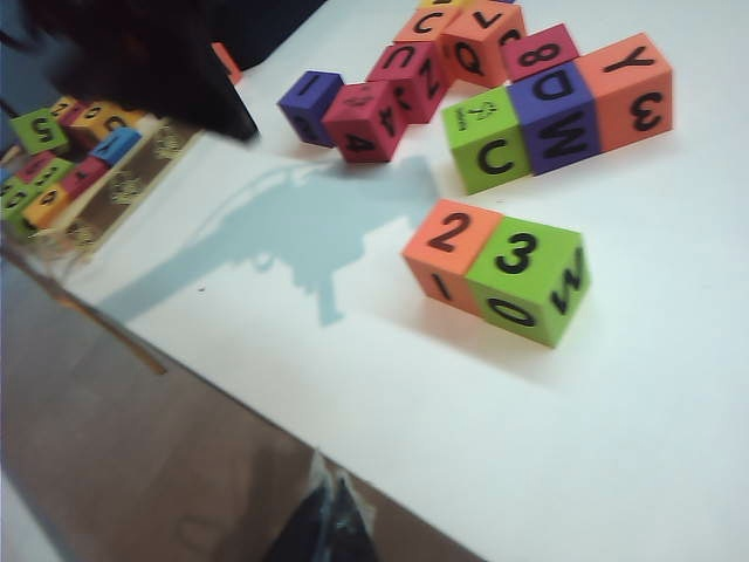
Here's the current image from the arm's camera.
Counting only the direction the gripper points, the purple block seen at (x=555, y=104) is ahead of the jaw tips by 31 cm.
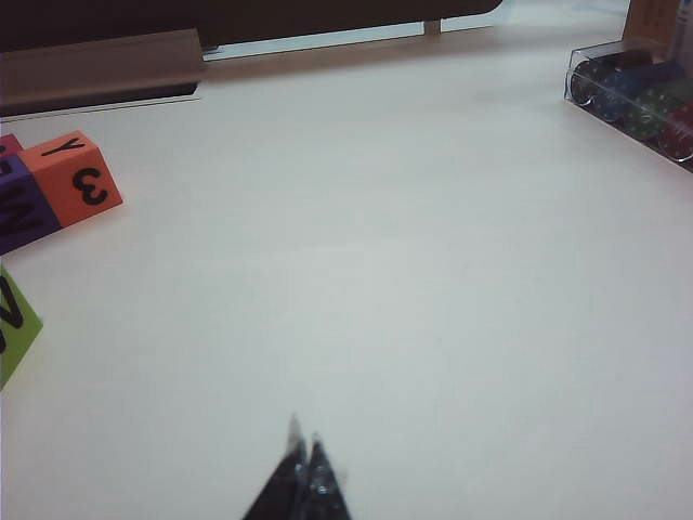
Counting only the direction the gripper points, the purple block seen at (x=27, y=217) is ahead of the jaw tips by 26 cm.
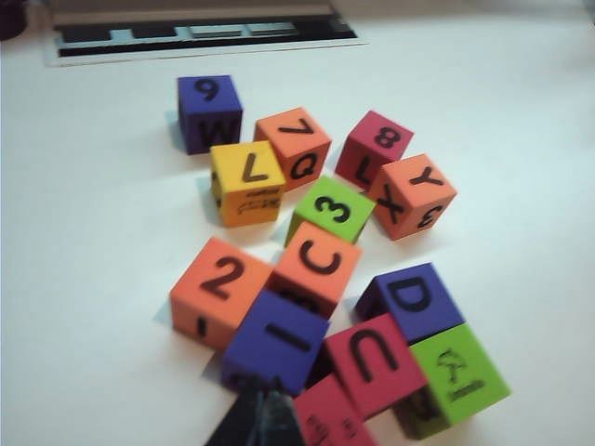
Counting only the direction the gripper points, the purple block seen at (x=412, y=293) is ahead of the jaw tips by 18 cm.
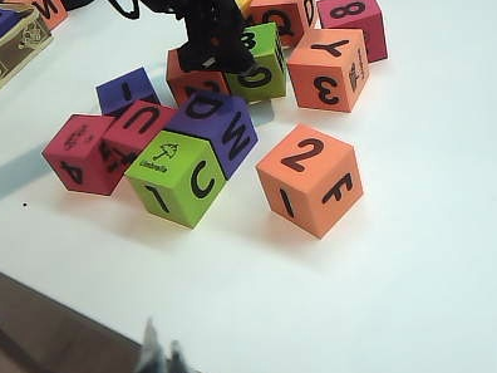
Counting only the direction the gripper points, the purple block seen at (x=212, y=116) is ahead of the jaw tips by 34 cm.
